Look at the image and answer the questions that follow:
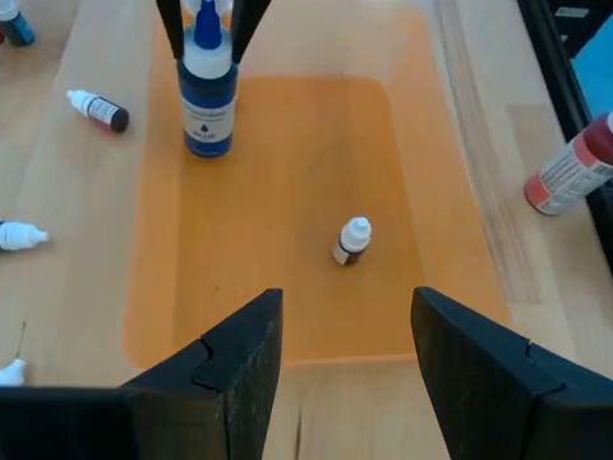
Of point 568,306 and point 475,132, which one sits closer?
point 568,306

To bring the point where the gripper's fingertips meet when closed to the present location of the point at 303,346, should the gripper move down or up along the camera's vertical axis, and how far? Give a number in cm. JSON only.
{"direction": "down", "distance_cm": 5.1}

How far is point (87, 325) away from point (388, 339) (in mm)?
185

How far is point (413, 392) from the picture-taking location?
0.249 meters

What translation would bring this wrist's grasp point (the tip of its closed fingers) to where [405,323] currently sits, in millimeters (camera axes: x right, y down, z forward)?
(56, 40, 158)

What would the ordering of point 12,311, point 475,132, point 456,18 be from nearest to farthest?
point 12,311
point 475,132
point 456,18

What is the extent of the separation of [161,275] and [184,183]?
70 millimetres

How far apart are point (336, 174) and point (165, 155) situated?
0.419 feet

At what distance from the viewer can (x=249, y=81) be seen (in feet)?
1.129

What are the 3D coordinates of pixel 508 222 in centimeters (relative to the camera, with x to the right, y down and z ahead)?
(15.2, -0.5, 31.3)

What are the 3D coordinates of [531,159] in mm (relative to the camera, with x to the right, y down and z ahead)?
(186, -59, 344)

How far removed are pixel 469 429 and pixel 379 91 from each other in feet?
1.061

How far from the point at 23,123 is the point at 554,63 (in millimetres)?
460

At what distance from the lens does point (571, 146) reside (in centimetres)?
28.0

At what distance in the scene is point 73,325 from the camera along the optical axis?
0.243 m

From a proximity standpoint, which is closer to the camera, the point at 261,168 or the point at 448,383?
the point at 448,383

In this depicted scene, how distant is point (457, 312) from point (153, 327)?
0.208 metres

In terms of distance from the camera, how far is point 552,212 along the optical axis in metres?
0.317

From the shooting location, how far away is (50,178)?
28.4cm

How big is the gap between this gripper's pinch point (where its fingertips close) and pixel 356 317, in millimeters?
162

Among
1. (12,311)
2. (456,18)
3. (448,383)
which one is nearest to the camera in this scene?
(448,383)

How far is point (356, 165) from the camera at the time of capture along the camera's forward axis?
0.319 m

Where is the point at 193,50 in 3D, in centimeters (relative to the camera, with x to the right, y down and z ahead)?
(-6.1, -9.7, 22.2)

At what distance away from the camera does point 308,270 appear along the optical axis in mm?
276

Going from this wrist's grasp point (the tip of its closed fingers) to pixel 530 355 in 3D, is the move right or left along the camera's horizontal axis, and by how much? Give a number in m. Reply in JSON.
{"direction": "right", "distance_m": 0.029}

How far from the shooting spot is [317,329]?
0.259m

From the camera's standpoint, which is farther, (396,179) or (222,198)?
(396,179)
